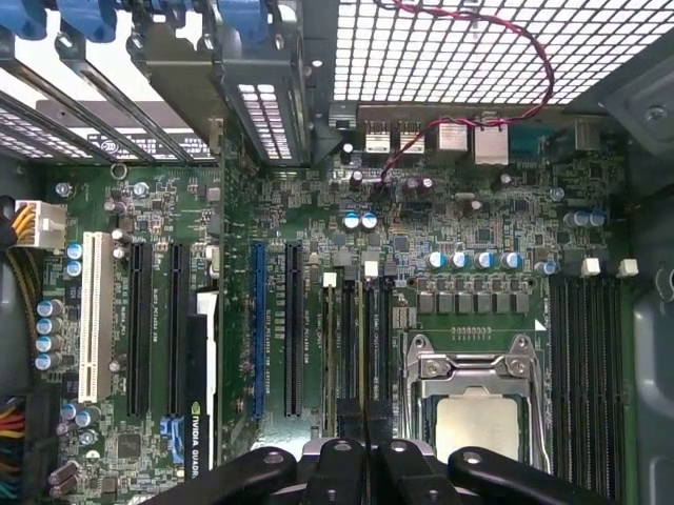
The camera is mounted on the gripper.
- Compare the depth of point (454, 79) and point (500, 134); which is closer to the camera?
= point (454, 79)
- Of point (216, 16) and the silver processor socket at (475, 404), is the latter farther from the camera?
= Yes.
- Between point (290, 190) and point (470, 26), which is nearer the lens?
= point (470, 26)
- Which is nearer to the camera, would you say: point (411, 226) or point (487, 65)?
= point (487, 65)
